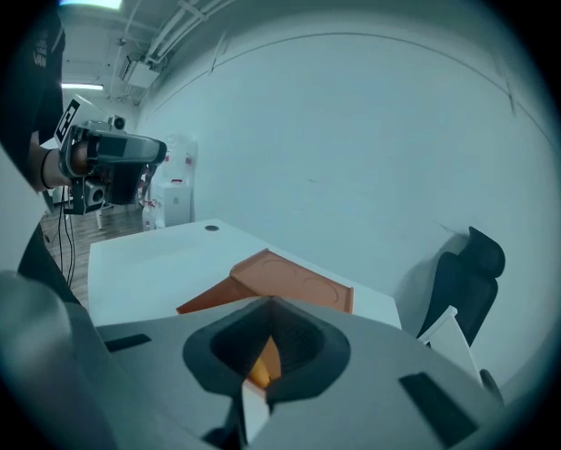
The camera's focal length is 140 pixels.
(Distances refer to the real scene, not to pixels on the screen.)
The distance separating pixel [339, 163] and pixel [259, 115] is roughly 0.60 metres.
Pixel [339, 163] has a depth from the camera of 0.64 metres.
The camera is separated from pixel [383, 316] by 0.31 metres.
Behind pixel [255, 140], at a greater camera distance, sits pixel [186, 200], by 0.36 metres.
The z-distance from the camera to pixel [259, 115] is 0.75 metres.
